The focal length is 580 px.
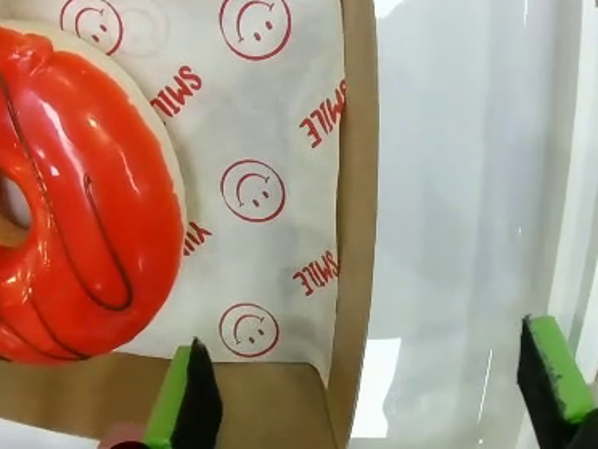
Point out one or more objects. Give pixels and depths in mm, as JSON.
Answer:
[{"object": "cardboard box", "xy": [349, 184], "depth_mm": 141}]

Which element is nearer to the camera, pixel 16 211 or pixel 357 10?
pixel 357 10

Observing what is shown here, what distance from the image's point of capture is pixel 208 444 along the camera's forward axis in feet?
0.413

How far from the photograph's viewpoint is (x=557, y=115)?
0.129m

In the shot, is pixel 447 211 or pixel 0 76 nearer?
pixel 0 76

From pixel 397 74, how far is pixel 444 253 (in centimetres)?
5.1

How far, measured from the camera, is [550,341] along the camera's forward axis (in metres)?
0.124

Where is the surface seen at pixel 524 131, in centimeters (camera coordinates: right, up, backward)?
(5.6, 2.3, -13.7)

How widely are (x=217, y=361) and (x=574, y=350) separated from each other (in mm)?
105

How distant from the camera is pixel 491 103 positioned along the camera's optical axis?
137 millimetres

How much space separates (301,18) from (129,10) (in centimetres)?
4.3

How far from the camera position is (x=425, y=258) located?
15.7cm

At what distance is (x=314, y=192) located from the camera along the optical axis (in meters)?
0.151

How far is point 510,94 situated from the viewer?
0.442ft

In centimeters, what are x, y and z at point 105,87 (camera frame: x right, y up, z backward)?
(-4.3, 3.0, -12.3)

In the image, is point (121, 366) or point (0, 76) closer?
point (0, 76)

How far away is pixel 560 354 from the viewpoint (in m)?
0.119
